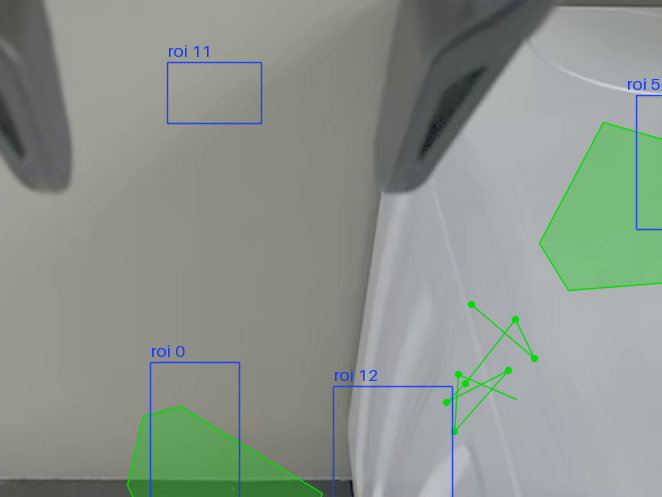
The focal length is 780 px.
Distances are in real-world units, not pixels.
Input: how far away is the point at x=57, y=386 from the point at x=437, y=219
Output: Around 19.5 inches.
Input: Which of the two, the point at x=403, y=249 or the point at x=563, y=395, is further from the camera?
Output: The point at x=403, y=249 is more distant.
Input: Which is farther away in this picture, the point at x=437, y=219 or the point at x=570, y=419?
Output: The point at x=437, y=219, it's more distant.
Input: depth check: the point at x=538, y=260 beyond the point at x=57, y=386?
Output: Nope
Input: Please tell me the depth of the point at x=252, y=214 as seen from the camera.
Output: It's 24.7 inches away.
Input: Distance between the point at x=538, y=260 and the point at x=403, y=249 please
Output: It comes to 8.7 inches.
